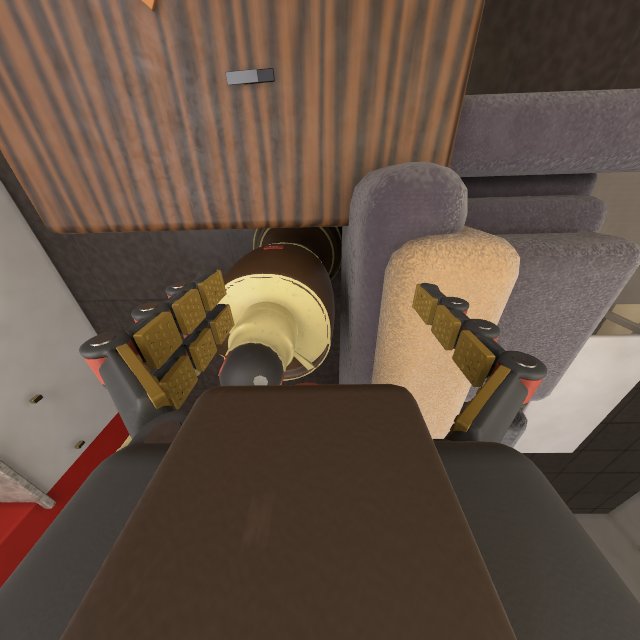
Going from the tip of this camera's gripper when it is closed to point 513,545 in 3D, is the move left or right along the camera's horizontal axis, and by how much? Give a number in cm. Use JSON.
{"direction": "right", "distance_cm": 2.8}

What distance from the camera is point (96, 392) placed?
1.856 m

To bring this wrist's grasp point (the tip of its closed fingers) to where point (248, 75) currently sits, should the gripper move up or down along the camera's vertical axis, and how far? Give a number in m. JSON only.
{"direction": "up", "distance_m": 0.532}

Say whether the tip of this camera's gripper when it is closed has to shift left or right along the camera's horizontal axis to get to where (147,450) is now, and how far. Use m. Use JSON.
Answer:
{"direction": "left", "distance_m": 0.036}

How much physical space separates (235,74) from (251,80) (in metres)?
0.036

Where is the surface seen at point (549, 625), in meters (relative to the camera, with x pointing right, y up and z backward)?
(0.027, -0.036, -0.028)

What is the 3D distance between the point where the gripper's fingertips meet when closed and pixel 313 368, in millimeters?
576

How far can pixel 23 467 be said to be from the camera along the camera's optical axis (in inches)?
55.18

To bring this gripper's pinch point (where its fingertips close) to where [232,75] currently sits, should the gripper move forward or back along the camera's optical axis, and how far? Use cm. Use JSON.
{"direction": "forward", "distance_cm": 35.7}

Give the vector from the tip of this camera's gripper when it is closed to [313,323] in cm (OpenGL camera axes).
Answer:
(-1.8, -2.6, -47.8)

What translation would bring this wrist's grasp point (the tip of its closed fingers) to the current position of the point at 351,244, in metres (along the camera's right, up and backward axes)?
(0.086, 0.191, -0.476)

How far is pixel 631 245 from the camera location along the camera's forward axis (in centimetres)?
68.8

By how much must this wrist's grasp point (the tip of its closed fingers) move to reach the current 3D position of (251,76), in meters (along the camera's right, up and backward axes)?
(-0.154, 0.531, -0.358)

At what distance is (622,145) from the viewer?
2.162 feet

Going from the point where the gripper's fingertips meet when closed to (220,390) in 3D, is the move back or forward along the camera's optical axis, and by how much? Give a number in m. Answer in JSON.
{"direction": "back", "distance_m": 0.135}

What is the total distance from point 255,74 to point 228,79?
63 mm

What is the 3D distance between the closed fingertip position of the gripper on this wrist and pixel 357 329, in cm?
46.4

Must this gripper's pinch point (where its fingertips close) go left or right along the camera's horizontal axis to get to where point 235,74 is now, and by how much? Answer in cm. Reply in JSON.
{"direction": "left", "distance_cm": 19.0}

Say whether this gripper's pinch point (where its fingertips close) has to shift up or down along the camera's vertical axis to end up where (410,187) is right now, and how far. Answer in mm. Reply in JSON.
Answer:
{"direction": "up", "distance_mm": 220}
